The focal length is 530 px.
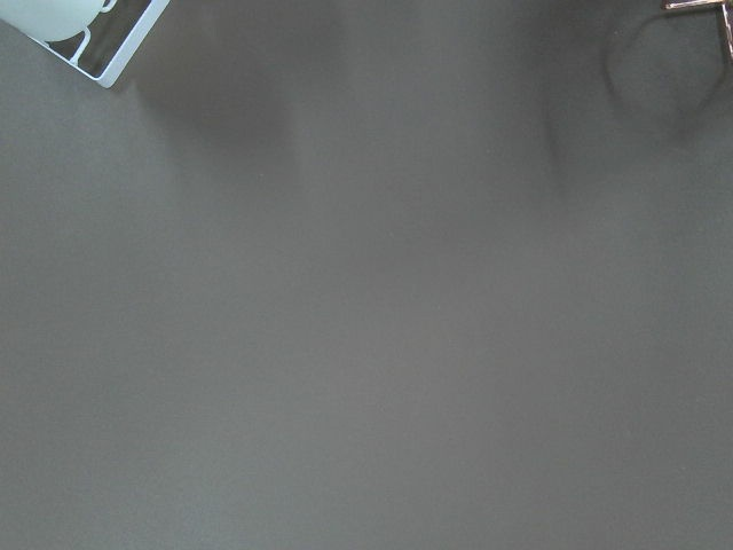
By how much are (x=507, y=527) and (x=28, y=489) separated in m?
0.334

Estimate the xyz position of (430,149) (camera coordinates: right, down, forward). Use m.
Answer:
(0.043, -0.088, 0.367)

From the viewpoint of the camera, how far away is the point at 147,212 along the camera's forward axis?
37.7 cm

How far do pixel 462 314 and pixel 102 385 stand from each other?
0.839 ft

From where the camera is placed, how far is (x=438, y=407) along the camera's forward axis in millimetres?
360

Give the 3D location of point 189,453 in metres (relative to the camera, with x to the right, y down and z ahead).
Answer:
(-0.123, 0.121, 0.369)

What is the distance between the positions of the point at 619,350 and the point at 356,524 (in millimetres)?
211

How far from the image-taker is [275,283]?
37.0 cm

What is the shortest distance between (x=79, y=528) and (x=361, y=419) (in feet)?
0.697

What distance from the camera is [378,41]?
372 millimetres

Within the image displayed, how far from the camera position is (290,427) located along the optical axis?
1.198ft

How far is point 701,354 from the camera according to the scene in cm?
35.1

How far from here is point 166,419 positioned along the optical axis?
0.370 metres

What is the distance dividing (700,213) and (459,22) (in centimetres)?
20.8

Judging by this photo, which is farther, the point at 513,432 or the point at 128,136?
the point at 128,136

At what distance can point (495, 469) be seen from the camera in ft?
1.168

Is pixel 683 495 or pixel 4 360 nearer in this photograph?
pixel 683 495

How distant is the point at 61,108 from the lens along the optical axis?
38.3 cm

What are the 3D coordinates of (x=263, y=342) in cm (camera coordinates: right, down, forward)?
(-7.1, 4.4, 36.9)

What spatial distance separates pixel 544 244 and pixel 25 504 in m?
0.404
